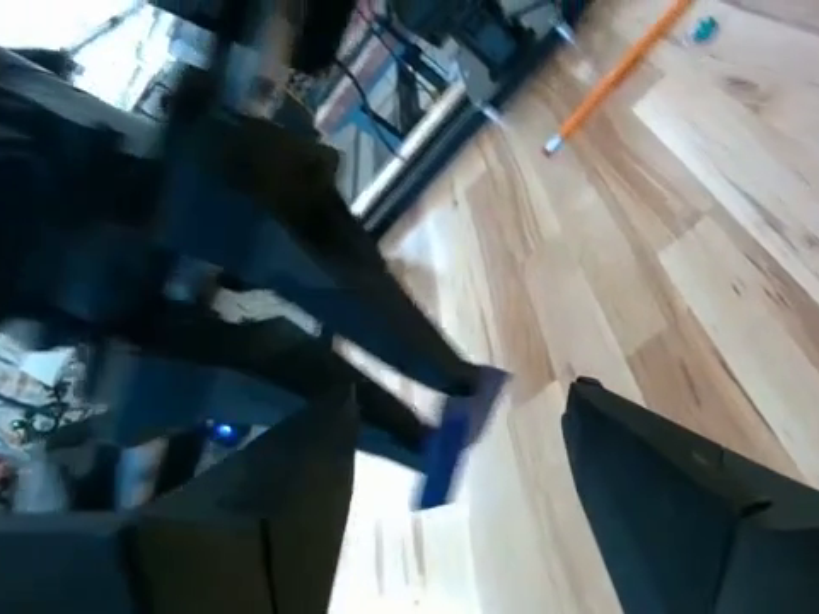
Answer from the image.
The lateral and vertical move bringing the gripper in line with the orange pencil is 5.7 inches right and 3.0 inches up.
In the pointing direction, the distance still to close between the jaws and the orange pencil is 15.5 inches.
